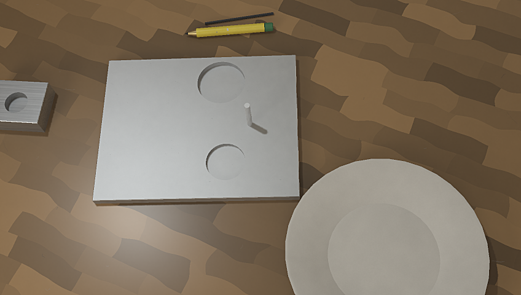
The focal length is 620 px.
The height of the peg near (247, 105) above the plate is 3.8 centimeters.
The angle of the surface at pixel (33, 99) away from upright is 90 deg.
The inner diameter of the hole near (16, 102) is 2.4 centimeters.
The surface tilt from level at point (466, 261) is 25 deg.
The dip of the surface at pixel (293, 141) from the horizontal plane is 0 deg.
